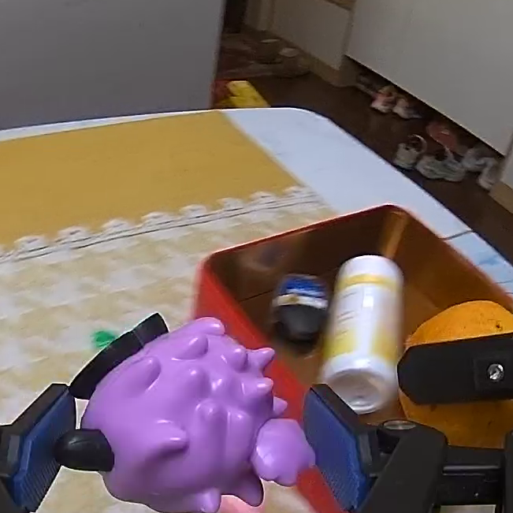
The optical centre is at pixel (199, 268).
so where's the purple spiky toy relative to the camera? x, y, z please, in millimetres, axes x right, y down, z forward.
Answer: (0, 37, 123)
